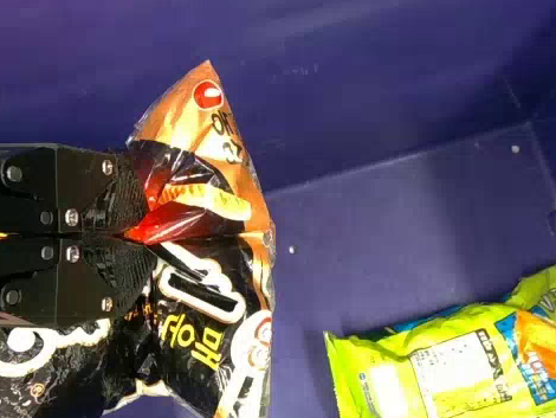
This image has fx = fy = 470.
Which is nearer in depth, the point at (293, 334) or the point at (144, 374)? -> The point at (144, 374)
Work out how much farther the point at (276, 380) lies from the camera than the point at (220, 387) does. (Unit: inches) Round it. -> 4 inches
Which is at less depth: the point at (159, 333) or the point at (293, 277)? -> The point at (159, 333)
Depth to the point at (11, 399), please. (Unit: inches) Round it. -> 5 inches
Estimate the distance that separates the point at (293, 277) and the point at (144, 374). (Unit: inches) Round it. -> 5 inches
